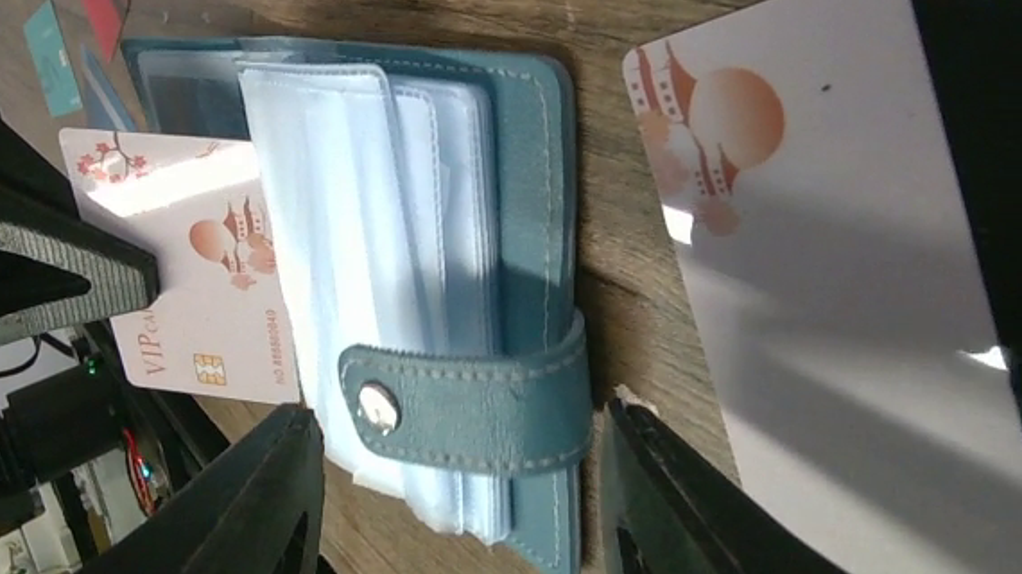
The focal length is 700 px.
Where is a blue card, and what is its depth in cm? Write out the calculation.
Pixel: (42, 31)
Endpoints: (36, 12), (67, 113)
Size in the image = sqrt((67 - 36)^2 + (113 - 12)^2) = 106 px
Actual size ≈ 5.5 cm
Distance from the camera = focal length * actual size / size in the image = 700 * 5.5 / 106 = 36.3 cm
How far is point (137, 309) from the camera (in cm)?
18.5
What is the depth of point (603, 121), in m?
0.10
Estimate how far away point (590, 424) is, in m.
0.11
